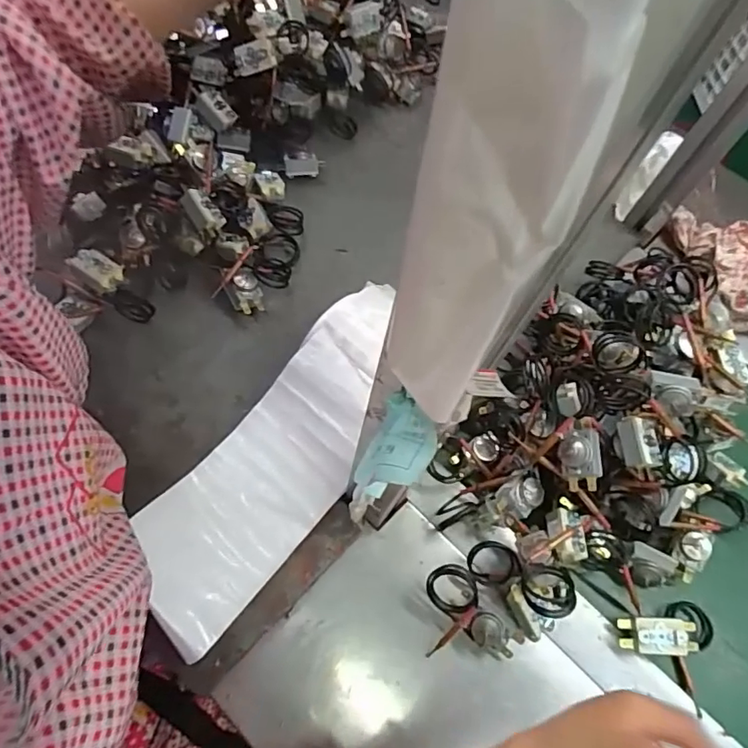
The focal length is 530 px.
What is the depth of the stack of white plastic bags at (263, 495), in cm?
45.4
